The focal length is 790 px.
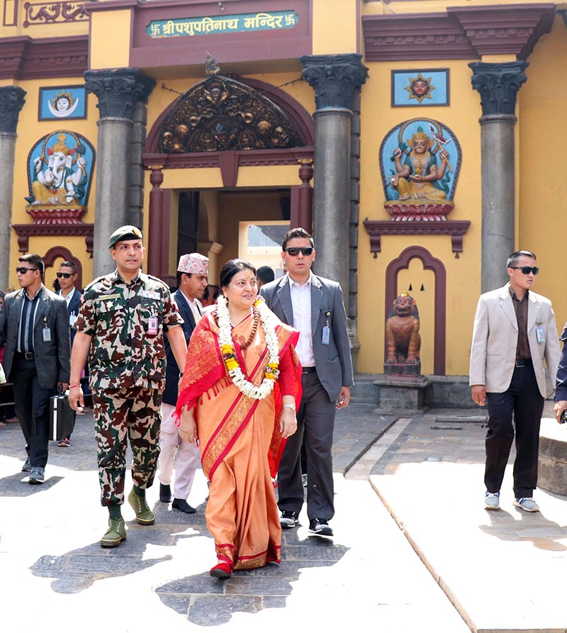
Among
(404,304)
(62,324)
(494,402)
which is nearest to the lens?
(494,402)

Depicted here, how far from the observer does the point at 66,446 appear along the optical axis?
8.28 m

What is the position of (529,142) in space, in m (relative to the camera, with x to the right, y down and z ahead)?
(4.25, -3.00, 13.59)

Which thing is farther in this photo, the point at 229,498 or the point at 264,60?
the point at 264,60

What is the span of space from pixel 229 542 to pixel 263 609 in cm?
53

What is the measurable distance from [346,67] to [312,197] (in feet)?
7.26

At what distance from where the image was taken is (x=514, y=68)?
12.6 meters

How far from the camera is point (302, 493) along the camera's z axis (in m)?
5.22

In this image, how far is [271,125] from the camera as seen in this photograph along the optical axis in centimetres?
1381

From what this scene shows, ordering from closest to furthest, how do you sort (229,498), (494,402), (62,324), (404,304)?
(229,498), (494,402), (62,324), (404,304)

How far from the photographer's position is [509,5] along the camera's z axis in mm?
12594

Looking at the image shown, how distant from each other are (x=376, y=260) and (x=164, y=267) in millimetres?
3828

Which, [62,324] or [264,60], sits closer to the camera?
[62,324]

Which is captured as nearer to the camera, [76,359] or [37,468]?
[76,359]

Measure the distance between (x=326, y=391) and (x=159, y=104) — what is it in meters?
10.5

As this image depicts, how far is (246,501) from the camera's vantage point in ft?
13.5

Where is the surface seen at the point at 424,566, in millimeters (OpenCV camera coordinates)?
(761, 1350, 4250)

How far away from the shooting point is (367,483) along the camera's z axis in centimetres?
654

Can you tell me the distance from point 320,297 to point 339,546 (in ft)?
5.16

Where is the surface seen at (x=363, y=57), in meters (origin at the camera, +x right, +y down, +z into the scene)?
(1.36, -4.38, 13.31)

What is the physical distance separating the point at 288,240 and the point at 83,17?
11468 millimetres

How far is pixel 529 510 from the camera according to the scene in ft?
17.7

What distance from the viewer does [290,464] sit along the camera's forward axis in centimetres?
512
